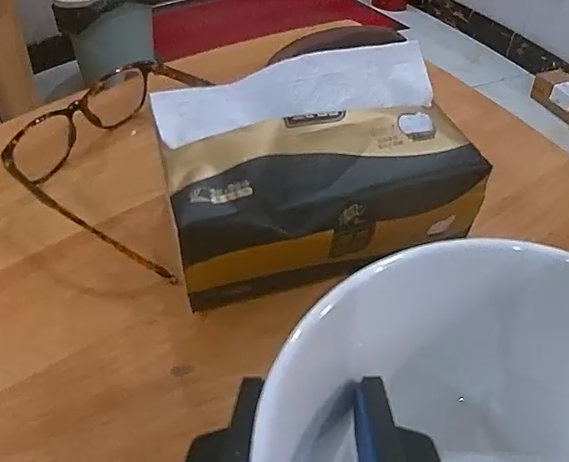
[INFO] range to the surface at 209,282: 21.9 cm
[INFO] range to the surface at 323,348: 10.9 cm
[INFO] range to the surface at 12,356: 21.8 cm
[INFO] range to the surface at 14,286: 24.8 cm
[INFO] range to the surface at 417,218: 22.9 cm
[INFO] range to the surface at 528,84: 137.9 cm
